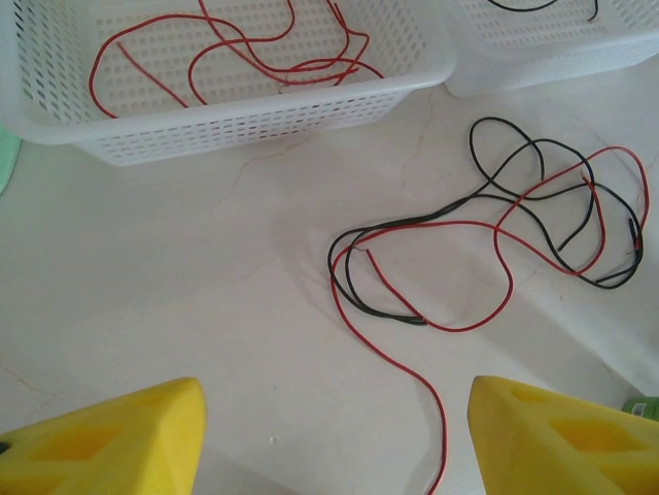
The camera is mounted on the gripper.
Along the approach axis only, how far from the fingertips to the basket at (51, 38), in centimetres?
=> ~31.4 centimetres.
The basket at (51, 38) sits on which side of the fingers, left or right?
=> Left.
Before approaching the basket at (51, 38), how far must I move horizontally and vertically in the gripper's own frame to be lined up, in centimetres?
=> Left by 24.1 centimetres; up by 8.4 centimetres.
